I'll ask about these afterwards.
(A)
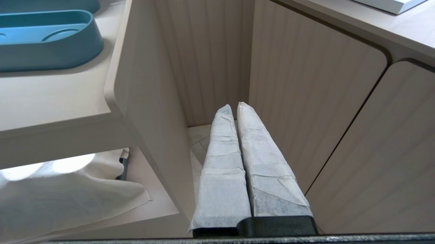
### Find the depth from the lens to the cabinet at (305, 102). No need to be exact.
0.65 m

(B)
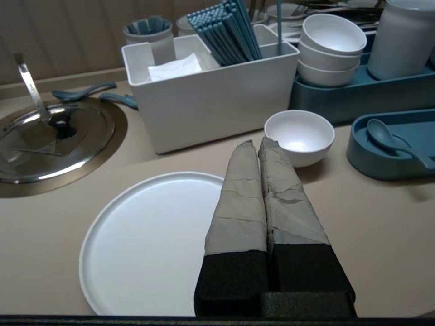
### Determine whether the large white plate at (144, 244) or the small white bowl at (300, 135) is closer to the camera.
the large white plate

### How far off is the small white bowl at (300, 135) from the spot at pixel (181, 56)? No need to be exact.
0.29 m

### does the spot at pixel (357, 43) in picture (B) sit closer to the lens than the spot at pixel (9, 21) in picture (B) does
yes

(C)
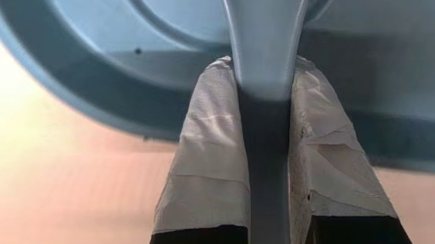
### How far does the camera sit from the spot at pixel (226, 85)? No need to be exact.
0.12 m

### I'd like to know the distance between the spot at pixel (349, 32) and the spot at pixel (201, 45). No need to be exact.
0.05 m

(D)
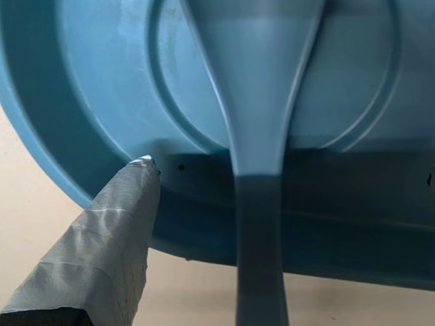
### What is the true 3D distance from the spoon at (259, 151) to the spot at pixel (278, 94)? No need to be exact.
0.02 m

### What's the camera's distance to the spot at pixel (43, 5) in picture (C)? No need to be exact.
0.14 m

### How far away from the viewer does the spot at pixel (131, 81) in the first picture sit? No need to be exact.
0.37 m

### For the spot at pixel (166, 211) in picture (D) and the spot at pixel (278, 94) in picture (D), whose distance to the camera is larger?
the spot at pixel (166, 211) in picture (D)

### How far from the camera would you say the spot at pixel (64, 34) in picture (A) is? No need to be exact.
0.40 m

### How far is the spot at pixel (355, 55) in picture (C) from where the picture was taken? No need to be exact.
0.16 m

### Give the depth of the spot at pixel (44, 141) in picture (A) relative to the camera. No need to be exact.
0.33 m

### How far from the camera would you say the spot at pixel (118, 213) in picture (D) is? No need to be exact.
0.11 m

